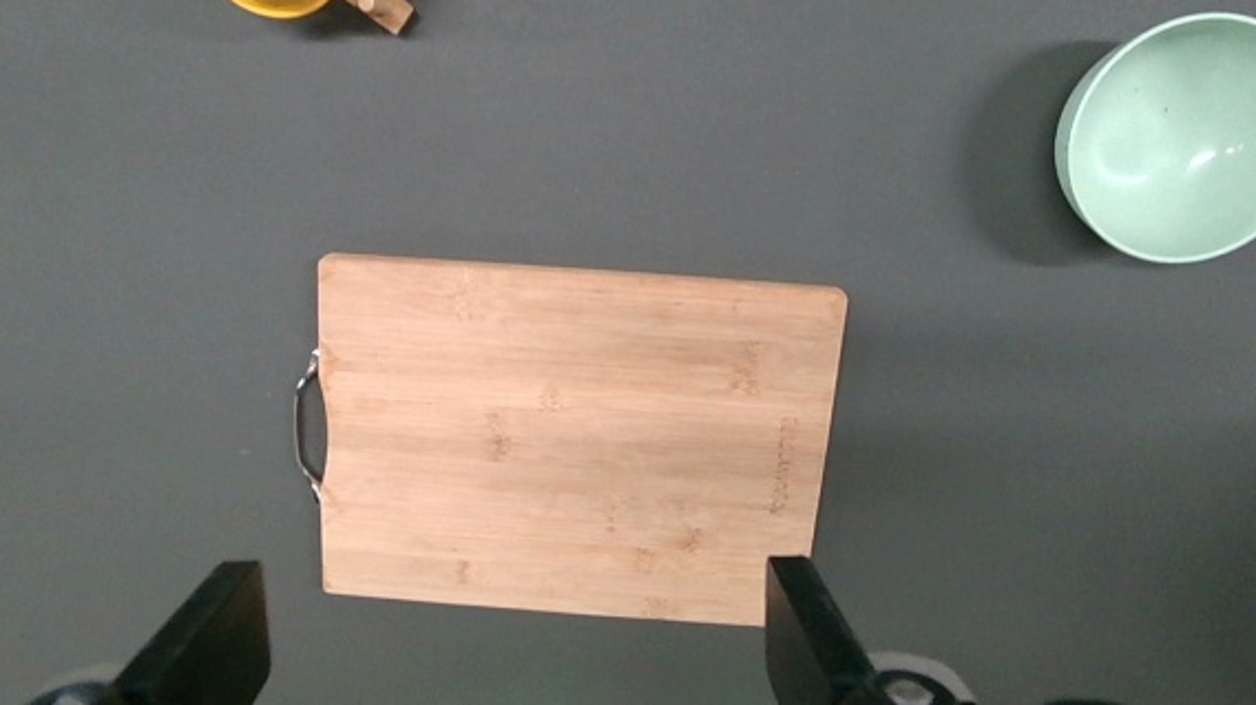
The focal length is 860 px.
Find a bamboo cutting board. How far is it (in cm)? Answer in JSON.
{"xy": [562, 440], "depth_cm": 56.3}
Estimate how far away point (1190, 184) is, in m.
0.509
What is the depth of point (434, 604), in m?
0.606
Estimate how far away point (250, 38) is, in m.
0.519
